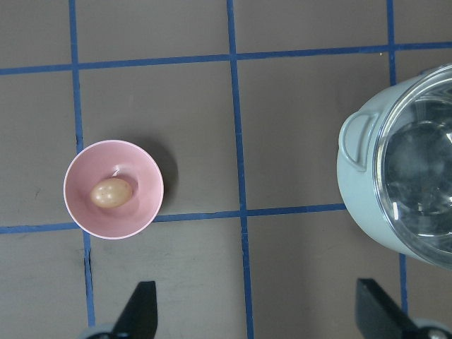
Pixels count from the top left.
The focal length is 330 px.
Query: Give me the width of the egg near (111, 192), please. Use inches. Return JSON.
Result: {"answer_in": 2.4}
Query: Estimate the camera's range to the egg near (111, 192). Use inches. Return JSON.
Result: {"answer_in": 18.4}
